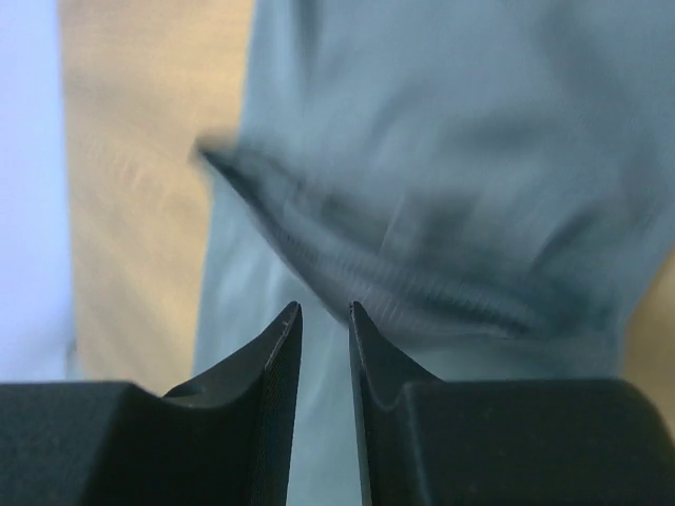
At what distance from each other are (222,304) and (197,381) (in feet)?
0.781

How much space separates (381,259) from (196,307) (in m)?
0.206

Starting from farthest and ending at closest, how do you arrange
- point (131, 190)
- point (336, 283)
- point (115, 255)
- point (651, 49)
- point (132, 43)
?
point (115, 255), point (131, 190), point (132, 43), point (336, 283), point (651, 49)

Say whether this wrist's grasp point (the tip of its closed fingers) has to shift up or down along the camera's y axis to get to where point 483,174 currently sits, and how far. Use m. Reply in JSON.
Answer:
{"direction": "up", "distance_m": 0.050}

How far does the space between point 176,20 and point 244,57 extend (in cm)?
9.6

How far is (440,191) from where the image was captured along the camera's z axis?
16.9cm

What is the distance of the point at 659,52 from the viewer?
115mm

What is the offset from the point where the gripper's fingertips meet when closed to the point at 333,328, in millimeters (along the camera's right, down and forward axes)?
(2, 20, 77)

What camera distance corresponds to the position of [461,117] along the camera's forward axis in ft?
0.521

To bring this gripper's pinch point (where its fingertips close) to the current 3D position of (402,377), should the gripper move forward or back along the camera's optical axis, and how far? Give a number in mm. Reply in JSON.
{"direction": "back", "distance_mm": 69}

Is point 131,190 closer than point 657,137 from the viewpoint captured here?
No

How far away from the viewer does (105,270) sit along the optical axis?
50.6cm

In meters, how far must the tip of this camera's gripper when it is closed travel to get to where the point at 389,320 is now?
0.048

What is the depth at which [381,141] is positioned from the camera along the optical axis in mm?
187

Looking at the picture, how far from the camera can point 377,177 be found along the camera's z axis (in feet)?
0.628

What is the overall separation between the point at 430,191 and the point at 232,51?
168 millimetres

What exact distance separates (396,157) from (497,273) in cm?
6.6

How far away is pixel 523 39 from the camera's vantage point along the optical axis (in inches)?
5.47

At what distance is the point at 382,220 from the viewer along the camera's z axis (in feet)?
0.633

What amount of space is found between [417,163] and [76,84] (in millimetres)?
497

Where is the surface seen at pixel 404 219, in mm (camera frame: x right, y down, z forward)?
(28, -16, 184)

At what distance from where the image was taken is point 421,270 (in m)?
0.181

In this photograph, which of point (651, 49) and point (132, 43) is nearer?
point (651, 49)

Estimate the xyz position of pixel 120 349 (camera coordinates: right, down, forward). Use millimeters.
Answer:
(-272, 117, 508)

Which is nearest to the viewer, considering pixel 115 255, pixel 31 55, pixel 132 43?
pixel 132 43

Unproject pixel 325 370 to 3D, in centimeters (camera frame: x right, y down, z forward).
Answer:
(-0.9, 6.6, 23.6)

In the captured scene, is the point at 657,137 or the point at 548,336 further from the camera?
the point at 548,336
